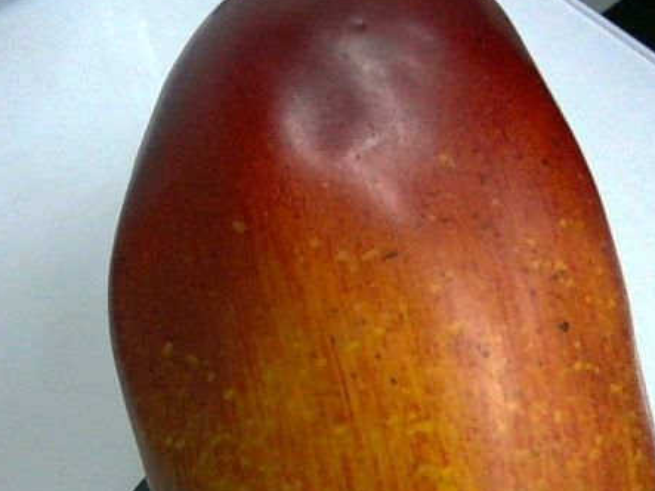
Depth reading at the point at (503, 21)?
Answer: approx. 7.7 centimeters
what is distance of the dark red mango at pixel (389, 337) to the camera
Answer: approx. 5.6 centimeters
Depth to the point at (339, 179), please.
Answer: approx. 6.1 centimeters
Is the point at (206, 108) more distant from the camera than 4 centimeters?
Answer: yes
